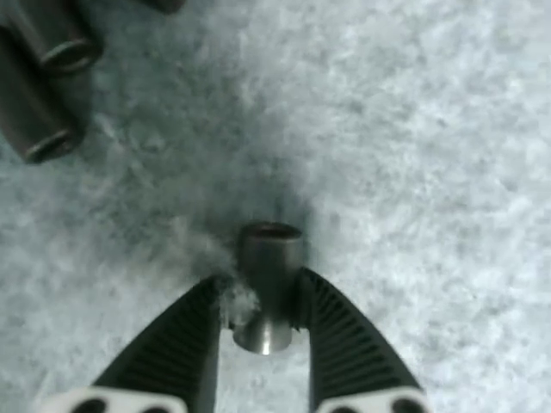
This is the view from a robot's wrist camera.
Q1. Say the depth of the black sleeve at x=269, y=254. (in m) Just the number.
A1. 0.109

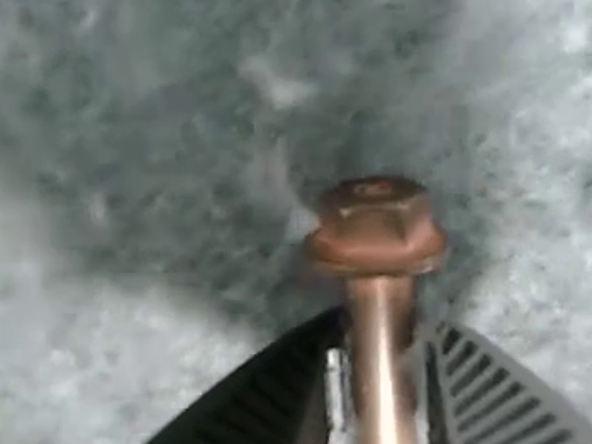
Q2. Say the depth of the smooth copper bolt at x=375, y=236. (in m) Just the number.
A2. 0.106

